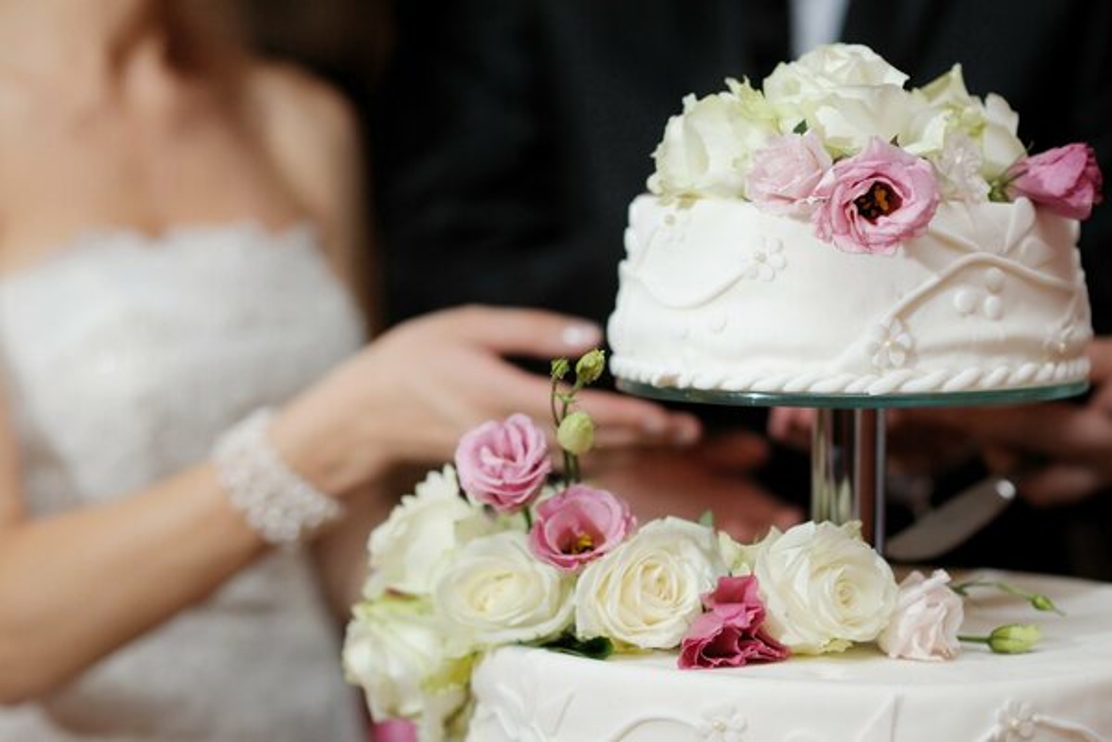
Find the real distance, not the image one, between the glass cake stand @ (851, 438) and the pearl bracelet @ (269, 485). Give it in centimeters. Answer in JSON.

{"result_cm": 44.8}

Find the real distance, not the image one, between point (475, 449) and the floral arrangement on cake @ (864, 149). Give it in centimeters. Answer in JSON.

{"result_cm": 19.6}

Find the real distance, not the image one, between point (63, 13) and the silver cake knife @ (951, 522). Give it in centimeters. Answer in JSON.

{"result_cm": 72.7}

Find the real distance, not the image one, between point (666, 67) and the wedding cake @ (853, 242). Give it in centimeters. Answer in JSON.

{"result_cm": 59.9}

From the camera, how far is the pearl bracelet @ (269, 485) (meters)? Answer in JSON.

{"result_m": 1.328}

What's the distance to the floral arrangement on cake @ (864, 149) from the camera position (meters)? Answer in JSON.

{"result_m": 0.889}

